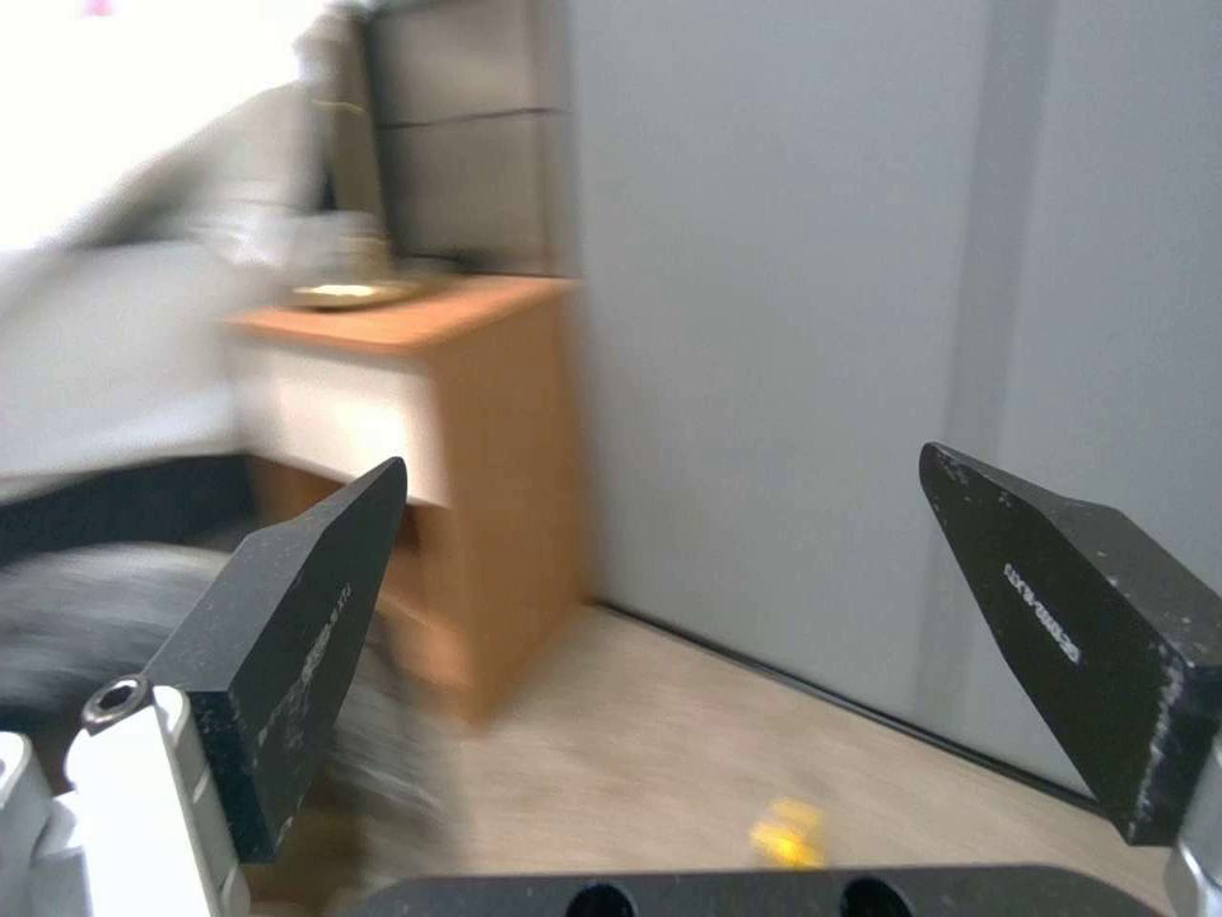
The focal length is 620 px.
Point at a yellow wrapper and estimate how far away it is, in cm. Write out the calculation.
Location: (788, 833)
Edge pixels: (750, 834), (822, 834)
Size in pixels = 822 - 750 = 72 px
True size ~ 8.8 cm
Depth = focal length * true size / size in pixels = 620 * 8.8 / 72 = 75.8 cm
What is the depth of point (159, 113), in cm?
79.1
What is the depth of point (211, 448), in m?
0.87
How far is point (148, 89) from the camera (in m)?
0.78
